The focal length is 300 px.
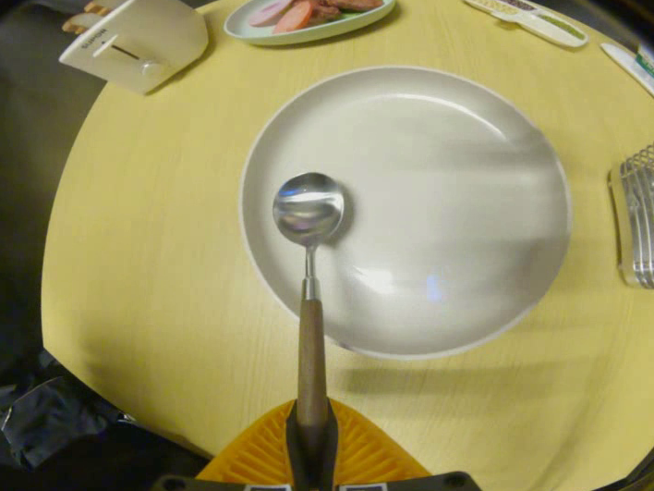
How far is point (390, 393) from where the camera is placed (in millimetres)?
173

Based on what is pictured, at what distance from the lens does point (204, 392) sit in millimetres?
212

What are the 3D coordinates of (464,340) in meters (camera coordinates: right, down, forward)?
(0.076, 0.057, 0.146)

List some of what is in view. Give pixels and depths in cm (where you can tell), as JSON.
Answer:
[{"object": "large white plate", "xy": [456, 153], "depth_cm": 18.9}, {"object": "spoon", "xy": [308, 217], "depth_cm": 18.0}, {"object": "white toaster", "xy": [138, 37]}, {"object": "round yellow table", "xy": [151, 245], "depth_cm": 25.7}]

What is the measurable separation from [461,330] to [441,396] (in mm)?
56

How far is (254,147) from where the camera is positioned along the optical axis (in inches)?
7.93

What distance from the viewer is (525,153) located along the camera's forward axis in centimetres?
16.5

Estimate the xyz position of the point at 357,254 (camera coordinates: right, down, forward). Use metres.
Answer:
(0.019, 0.007, 0.195)

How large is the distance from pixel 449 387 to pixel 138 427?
0.325 meters

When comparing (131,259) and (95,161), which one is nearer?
(131,259)

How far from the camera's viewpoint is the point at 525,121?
15.3 centimetres

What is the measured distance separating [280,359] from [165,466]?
0.574 feet

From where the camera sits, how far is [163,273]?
0.246 meters

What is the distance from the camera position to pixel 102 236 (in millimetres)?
288

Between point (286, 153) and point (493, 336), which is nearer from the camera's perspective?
point (493, 336)

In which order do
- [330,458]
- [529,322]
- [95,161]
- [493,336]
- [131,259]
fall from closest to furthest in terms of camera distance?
[330,458] < [493,336] < [529,322] < [131,259] < [95,161]

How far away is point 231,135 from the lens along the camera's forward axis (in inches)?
10.05

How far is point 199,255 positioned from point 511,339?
24.5 cm
